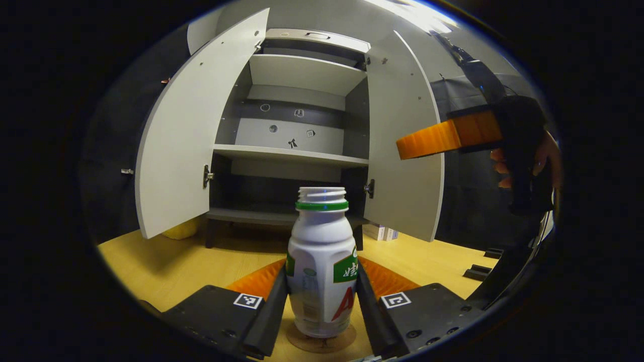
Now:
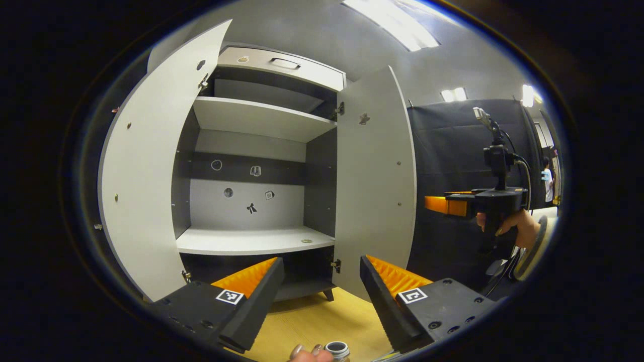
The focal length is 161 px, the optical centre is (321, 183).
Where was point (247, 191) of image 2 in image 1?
[290, 128]
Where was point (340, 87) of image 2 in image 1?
[366, 50]
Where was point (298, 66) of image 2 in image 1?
[328, 37]
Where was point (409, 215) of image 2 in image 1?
[427, 105]
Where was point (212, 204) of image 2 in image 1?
[257, 137]
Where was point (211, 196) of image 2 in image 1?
[257, 131]
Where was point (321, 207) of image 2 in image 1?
[357, 139]
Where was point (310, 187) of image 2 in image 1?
[349, 130]
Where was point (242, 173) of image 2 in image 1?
[287, 114]
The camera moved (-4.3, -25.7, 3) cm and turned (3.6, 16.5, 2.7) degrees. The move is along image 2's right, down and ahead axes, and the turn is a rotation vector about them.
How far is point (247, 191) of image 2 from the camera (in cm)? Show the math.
Match in image 1: (290, 128)
Lens distortion: too large to triangulate
Depth by eye ≈ 60.0 cm
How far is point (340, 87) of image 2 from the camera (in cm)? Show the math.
Match in image 1: (366, 50)
Lens distortion: too large to triangulate
Depth by eye ≈ 52.6 cm
